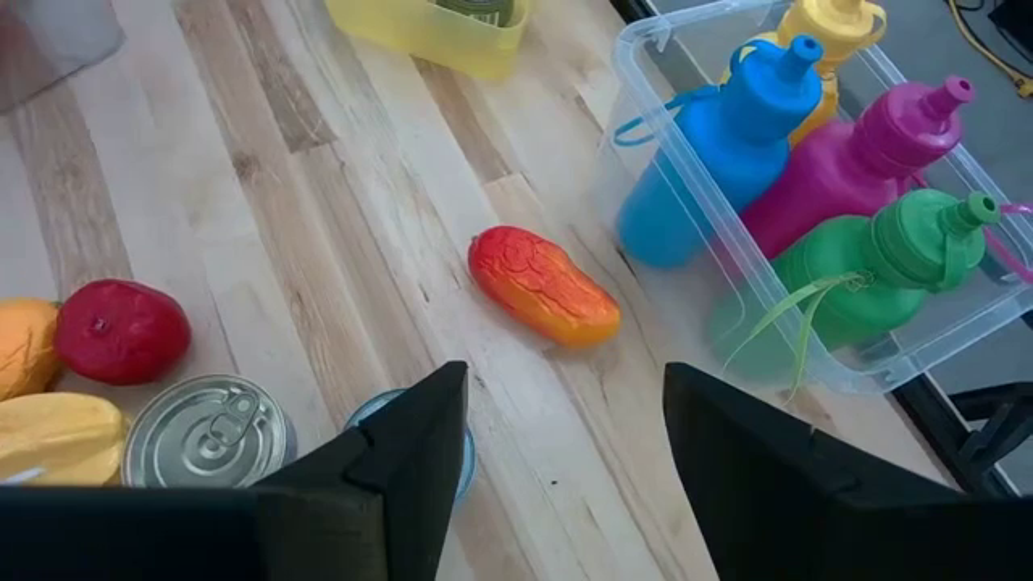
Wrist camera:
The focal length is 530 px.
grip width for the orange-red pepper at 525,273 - 6 centimetres.
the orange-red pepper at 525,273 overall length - 11 centimetres.
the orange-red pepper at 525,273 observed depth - 36 centimetres.
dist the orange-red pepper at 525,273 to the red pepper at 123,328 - 24 centimetres.
